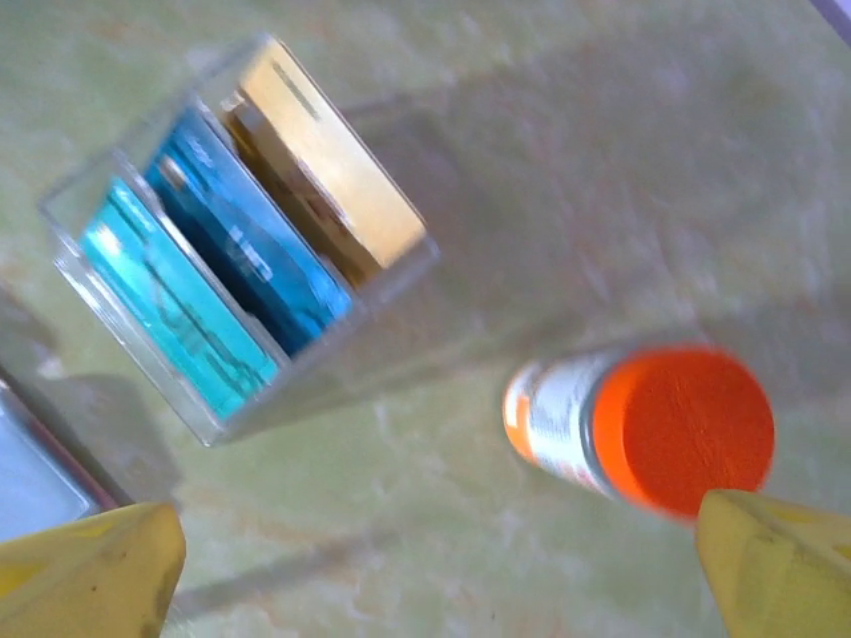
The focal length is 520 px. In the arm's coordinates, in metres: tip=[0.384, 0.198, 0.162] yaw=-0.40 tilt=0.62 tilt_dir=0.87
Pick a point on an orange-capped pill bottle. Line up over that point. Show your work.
Orange-capped pill bottle: pixel (658, 428)
Where the gripper would land: (371, 449)
Gap right in the picture ≈ 0.075 m
Gap up in the picture ≈ 0.012 m
Picture right, in the arm's axes = (cos(yaw), sin(yaw)) = (cos(-0.40), sin(-0.40)) = (0.921, -0.389)
Picture up, in the arm's axes = (-sin(yaw), cos(yaw)) = (0.389, 0.921)
Move = gap right × picture right + gap up × picture up = 0.075 × (0.921, -0.389) + 0.012 × (0.389, 0.921) = (0.074, -0.018) m
Target = tip + move = (0.384, 0.198) + (0.074, -0.018) = (0.458, 0.180) m
Length of the move = √(0.074² + (-0.018)²) = 0.076 m
Lined up before moving (within 0.02 m)? 0.076 ≥ 0.02, so no
